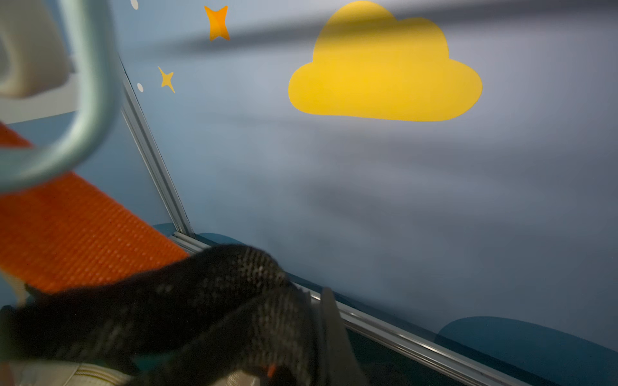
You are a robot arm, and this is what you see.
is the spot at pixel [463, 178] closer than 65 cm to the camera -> Yes.
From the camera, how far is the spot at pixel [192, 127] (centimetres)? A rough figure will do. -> 50 cm.
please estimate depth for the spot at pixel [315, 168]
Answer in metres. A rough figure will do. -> 0.41 m.
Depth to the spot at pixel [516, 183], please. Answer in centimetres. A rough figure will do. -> 27 cm.
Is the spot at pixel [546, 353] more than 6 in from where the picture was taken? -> Yes.
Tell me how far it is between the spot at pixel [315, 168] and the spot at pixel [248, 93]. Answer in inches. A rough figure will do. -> 7 in.
